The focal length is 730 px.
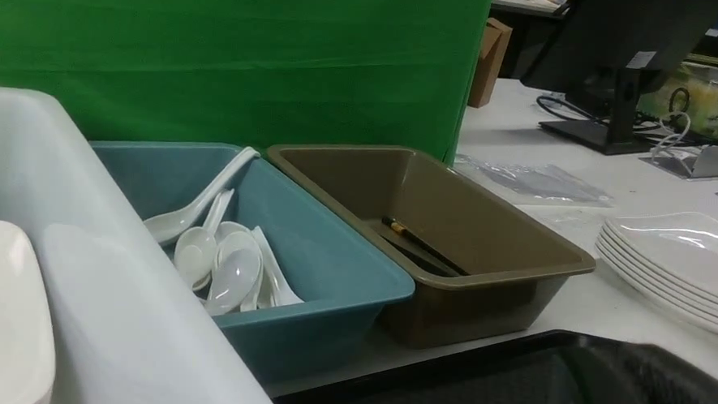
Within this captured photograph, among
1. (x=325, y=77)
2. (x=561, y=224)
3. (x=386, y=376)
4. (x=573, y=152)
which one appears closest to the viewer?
(x=386, y=376)

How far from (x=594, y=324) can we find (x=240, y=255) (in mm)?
409

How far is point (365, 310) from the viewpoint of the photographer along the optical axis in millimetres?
540

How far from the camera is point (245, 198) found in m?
0.761

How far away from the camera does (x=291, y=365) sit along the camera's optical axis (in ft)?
1.788

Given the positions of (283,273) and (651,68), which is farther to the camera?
(651,68)

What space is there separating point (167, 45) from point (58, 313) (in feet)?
0.972

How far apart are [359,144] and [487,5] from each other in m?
0.234

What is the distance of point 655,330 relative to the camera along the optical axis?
825 mm

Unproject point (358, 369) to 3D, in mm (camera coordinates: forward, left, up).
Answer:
(612, 1, -141)

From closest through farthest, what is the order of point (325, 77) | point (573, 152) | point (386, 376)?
1. point (386, 376)
2. point (325, 77)
3. point (573, 152)

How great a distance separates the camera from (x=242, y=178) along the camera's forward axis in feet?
2.503

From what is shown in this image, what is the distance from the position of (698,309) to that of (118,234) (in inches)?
26.21

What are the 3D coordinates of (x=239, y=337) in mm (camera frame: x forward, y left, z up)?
(477, 78, -89)

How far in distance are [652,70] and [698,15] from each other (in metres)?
0.143

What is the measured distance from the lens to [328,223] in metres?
0.661

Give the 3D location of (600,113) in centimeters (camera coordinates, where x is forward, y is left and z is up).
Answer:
(187.6, -60.4, 22.2)

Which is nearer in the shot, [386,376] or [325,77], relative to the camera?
[386,376]

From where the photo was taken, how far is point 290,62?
78.5 centimetres

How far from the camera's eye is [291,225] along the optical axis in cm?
70.1

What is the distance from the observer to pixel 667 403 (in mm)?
98

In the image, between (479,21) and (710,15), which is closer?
(479,21)

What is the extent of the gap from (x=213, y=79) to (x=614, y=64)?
1.117m
